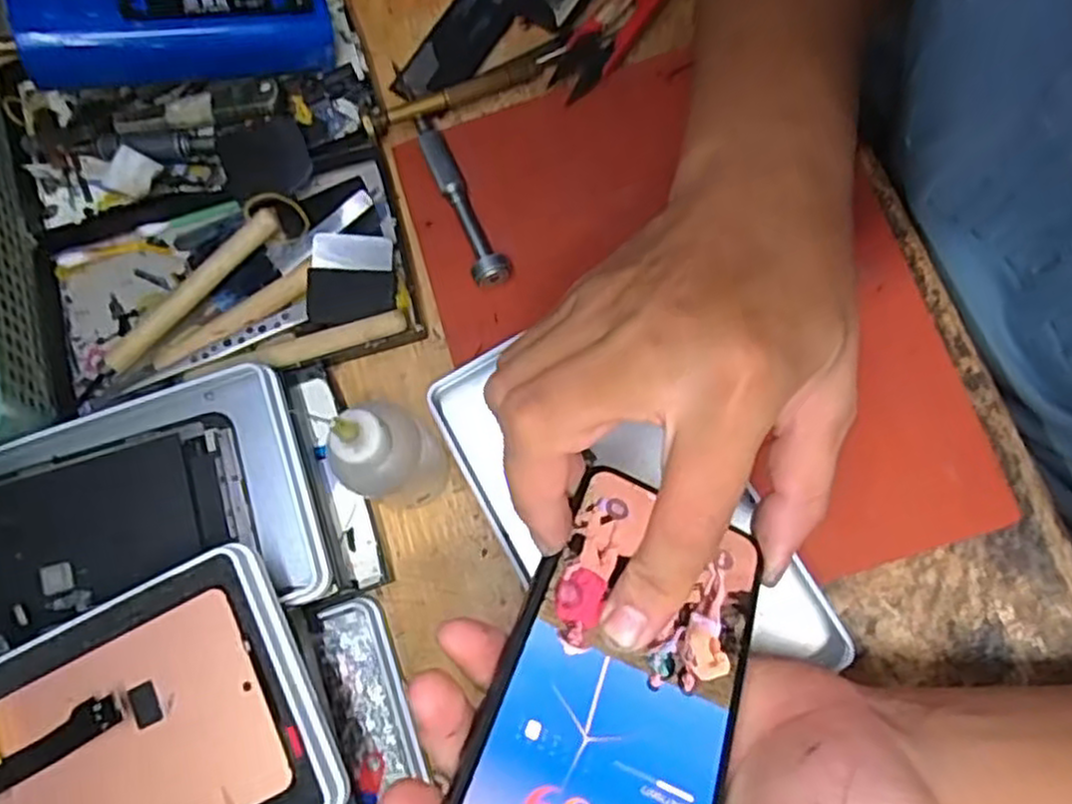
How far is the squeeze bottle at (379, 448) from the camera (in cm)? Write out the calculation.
Edges: (324, 456), (447, 456)
Actual size ≈ 4.7 cm
Size in the image = 447 - 324 = 123 px
Focal length ≈ 750 px
Distance = focal length · actual size / size in the image = 750 · 4.7 / 123 = 28.7 cm
